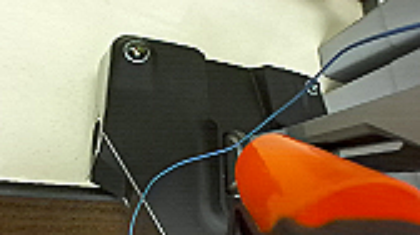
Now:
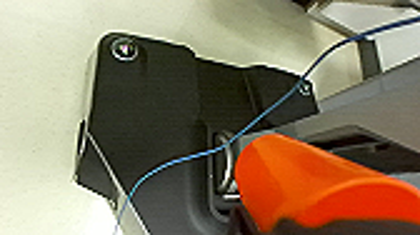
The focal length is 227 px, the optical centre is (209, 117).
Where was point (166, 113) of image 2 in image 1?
[177, 114]
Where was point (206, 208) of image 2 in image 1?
[218, 207]
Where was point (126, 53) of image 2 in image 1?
[138, 56]
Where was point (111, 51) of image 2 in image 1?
[123, 53]
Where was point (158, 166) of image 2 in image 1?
[170, 166]
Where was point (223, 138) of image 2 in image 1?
[234, 138]
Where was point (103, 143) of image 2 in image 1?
[118, 143]
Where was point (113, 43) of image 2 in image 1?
[126, 46]
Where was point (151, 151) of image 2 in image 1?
[163, 150]
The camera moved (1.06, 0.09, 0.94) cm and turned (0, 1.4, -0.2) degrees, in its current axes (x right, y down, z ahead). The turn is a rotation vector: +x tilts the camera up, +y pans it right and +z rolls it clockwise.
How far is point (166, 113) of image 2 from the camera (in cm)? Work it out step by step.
Same point in image 1: (177, 114)
Lens distortion: small
With the camera's turn undone = (177, 114) rotated by (0, -1.4, 0.2) degrees = (171, 114)
Shift in x = 171 - 166 = 5 px, too small to triangulate
Depth ≈ 47.0 cm
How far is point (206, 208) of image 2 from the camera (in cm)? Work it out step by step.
Same point in image 1: (218, 207)
Lens distortion: small
With the camera's turn undone = (218, 207) rotated by (0, -1.4, 0.2) degrees = (212, 207)
Shift in x = 212 - 206 = 6 px, too small to triangulate
Depth ≈ 40.3 cm
